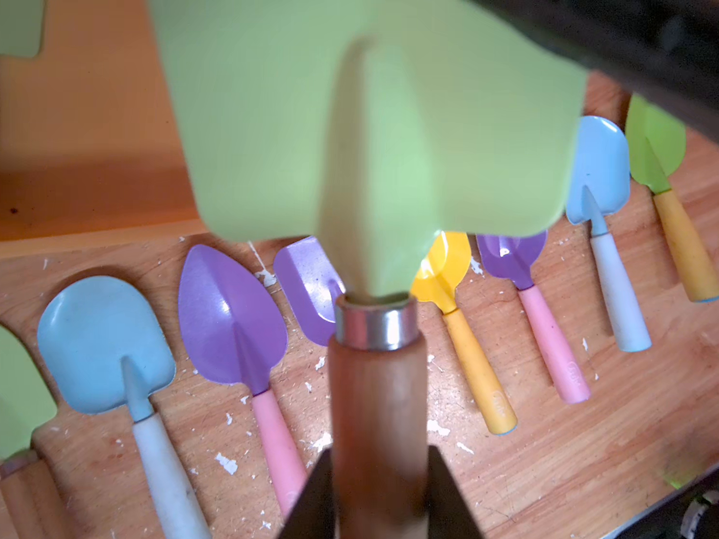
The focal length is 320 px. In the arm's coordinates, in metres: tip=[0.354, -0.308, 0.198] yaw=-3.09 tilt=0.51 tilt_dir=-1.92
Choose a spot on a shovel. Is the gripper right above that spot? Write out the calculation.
Shovel: at (106, 352)
Where the gripper would land: (376, 462)
Gap right in the picture: about -0.159 m
Gap up in the picture: about 0.003 m
Picture right, in the arm's axes = (cos(yaw), sin(yaw)) = (cos(-3.09), sin(-3.09)) = (-0.999, -0.052)
Picture up, in the arm's axes = (-sin(yaw), cos(yaw)) = (0.052, -0.999)
Move = gap right * picture right + gap up * picture up = -0.159 * (-0.999, -0.052) + 0.003 * (0.052, -0.999) = (0.159, 0.005) m
New position = tip + move = (0.354, -0.308) + (0.159, 0.005) = (0.513, -0.303) m
Distance to move = sqrt(0.159^2 + 0.005^2) = 0.159 m
Lined up (within 0.02 m)? 0.159 >= 0.02, so no
